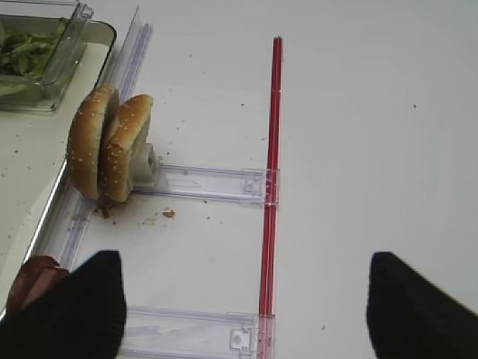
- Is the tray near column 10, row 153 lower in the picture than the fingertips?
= nope
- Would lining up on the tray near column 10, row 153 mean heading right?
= nope
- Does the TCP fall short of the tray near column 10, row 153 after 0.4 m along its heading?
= nope
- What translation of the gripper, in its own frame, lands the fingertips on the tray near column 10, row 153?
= 0.223 m to the left / 0.074 m down / 0.300 m forward
